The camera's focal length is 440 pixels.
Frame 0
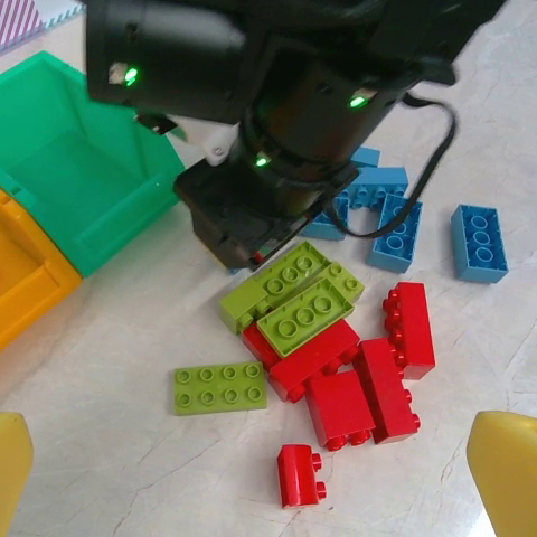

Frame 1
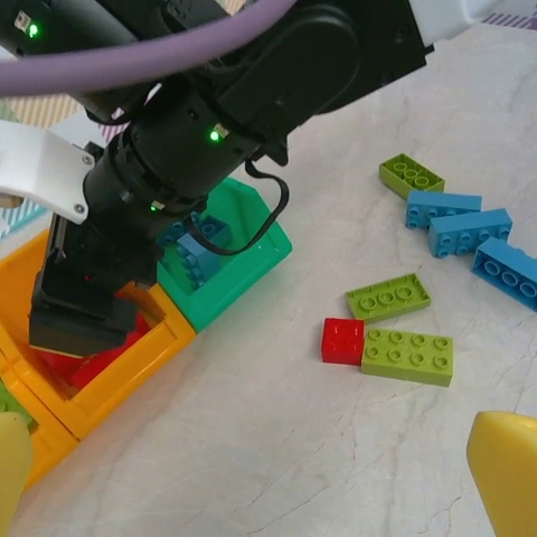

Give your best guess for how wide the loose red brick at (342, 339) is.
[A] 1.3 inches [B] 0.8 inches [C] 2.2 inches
[A] 1.3 inches

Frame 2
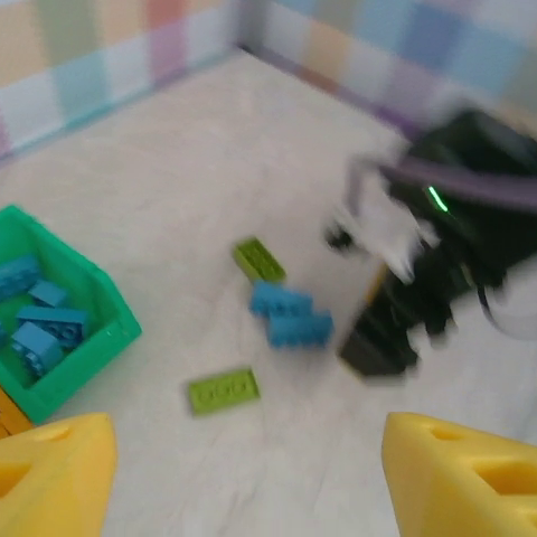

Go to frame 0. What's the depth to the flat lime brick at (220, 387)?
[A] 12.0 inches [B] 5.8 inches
[A] 12.0 inches

